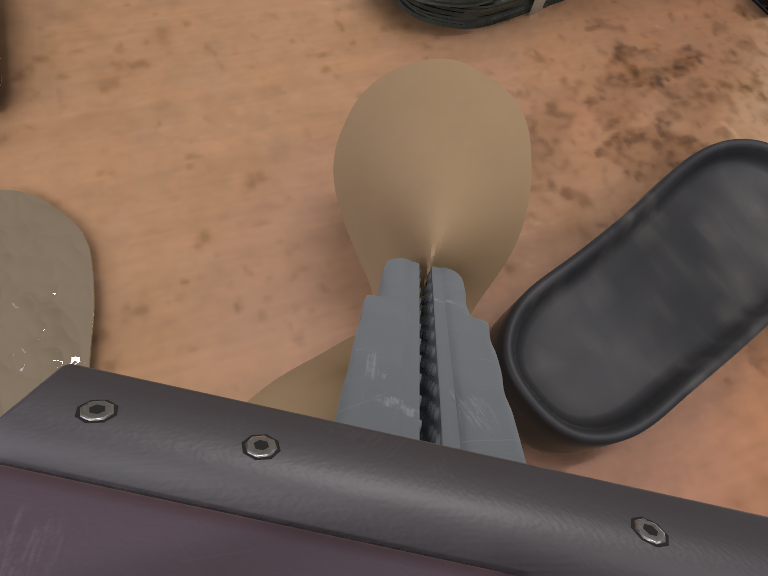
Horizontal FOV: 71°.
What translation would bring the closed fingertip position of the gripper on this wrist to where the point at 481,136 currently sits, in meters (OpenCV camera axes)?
(0.026, -0.060, 0.020)

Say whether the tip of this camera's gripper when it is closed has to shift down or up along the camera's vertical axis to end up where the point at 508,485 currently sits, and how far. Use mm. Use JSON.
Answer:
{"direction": "down", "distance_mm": 23}

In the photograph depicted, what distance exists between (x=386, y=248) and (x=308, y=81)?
183mm

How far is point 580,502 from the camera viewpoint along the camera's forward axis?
0.071 meters

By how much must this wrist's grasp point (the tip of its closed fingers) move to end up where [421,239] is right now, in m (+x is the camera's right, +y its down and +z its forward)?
(0.002, -0.019, 0.001)

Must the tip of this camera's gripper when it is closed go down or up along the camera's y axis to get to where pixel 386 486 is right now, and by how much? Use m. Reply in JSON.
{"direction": "down", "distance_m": 0.022}

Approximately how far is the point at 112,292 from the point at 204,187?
77 mm

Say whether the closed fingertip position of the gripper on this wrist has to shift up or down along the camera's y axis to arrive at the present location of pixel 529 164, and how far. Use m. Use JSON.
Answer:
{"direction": "up", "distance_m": 0.050}

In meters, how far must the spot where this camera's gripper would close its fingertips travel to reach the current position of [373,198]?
0.053

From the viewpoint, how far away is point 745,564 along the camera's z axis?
6.7 centimetres

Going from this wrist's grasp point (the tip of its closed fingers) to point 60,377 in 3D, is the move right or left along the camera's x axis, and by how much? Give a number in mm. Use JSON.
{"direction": "left", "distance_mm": 54}

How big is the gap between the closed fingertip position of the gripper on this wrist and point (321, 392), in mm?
46

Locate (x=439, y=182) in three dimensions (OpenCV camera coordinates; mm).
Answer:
(20, -38, 191)

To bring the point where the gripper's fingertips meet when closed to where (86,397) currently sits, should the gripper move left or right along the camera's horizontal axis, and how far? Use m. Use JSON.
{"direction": "left", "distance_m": 0.049}

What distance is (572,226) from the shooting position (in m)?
0.324

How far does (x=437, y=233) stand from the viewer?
18.1cm

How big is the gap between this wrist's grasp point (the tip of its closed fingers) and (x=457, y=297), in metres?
0.028

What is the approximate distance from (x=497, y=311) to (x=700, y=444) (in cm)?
12.4

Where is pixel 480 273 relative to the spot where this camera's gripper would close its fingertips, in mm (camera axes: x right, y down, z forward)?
(25, -8, 16)

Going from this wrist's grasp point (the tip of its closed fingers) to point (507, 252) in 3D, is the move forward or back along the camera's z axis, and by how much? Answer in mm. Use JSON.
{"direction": "forward", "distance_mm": 19}
